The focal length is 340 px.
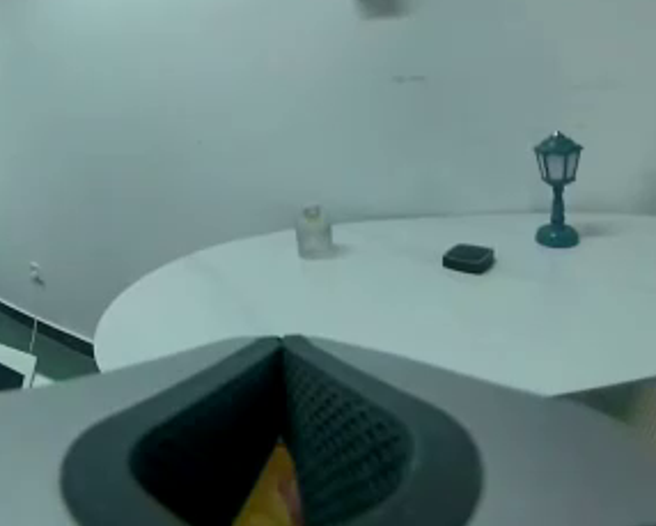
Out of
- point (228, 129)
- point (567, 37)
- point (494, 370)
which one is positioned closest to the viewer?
point (494, 370)

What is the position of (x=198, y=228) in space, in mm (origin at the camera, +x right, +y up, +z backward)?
(-407, 97, -1047)

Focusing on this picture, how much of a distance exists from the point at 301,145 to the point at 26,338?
2130mm

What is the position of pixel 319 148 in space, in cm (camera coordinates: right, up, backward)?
(-1.6, 28.4, -83.2)

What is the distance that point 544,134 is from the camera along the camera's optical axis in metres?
0.682

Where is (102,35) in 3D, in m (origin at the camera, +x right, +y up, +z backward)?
(-0.785, 0.751, -0.859)

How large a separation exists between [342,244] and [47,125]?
54.10 inches

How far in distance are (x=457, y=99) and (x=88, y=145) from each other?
49.76 inches

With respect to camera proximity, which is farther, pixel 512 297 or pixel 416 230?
pixel 416 230

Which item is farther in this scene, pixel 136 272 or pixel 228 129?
pixel 136 272

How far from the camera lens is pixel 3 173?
133.9cm

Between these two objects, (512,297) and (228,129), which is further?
(228,129)

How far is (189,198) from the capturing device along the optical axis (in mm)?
1011

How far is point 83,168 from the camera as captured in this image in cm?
111.7

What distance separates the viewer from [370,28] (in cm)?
67.4

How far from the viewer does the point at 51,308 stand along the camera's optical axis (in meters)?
1.596

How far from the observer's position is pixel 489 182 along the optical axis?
2.497ft

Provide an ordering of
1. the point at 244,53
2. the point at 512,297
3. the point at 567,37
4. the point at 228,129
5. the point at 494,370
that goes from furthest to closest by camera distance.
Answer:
the point at 228,129, the point at 244,53, the point at 567,37, the point at 512,297, the point at 494,370

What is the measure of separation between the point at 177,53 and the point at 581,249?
1097mm

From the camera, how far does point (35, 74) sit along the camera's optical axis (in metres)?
1.020

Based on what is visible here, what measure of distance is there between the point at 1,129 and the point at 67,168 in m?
0.672

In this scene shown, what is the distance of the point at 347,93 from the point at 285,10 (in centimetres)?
27.0

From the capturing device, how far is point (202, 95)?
85.5cm
